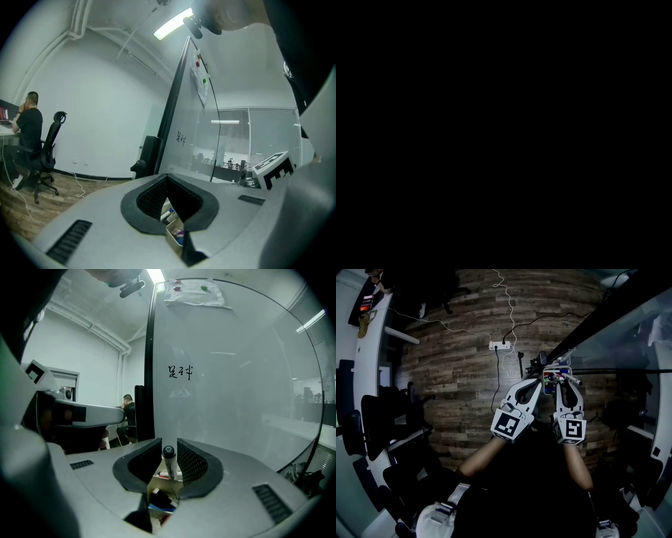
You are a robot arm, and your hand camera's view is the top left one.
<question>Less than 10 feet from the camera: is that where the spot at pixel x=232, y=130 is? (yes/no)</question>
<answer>Yes.</answer>
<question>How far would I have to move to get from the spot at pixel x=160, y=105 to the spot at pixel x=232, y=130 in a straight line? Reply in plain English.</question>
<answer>The vector from the spot at pixel x=160, y=105 to the spot at pixel x=232, y=130 has a length of 7.0 feet.</answer>
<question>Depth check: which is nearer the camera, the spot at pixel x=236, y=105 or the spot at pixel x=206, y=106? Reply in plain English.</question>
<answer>When the spot at pixel x=236, y=105 and the spot at pixel x=206, y=106 are compared by distance to the camera, the closer is the spot at pixel x=206, y=106.</answer>
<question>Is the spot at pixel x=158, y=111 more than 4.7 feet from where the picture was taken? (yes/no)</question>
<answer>Yes.</answer>
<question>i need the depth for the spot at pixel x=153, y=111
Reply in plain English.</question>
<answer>The spot at pixel x=153, y=111 is at a depth of 7.8 feet.</answer>
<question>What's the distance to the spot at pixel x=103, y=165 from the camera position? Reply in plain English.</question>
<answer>In camera coordinates, the spot at pixel x=103, y=165 has a depth of 4.7 feet.</answer>
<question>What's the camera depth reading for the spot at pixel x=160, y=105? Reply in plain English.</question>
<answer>The camera sees the spot at pixel x=160, y=105 at a depth of 8.3 feet.</answer>
